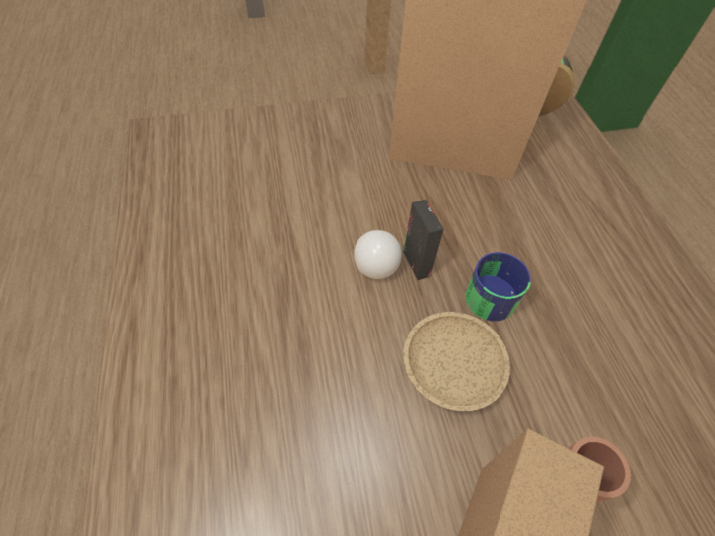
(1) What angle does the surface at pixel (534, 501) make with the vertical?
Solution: 90 degrees
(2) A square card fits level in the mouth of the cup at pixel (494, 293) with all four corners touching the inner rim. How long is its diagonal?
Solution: 50 millimetres
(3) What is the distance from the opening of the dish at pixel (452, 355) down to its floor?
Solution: 14 millimetres
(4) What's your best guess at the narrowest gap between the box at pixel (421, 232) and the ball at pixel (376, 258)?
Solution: 11 millimetres
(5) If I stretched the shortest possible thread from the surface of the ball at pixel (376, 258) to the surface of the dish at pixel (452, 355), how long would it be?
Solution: 58 millimetres
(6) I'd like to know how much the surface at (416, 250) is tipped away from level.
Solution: 90 degrees
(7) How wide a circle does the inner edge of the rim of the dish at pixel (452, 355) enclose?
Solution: 88 millimetres
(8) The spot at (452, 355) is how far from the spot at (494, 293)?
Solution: 85 millimetres
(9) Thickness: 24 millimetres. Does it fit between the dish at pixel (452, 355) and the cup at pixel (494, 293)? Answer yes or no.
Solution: No
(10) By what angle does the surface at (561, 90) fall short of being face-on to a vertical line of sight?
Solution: 90 degrees
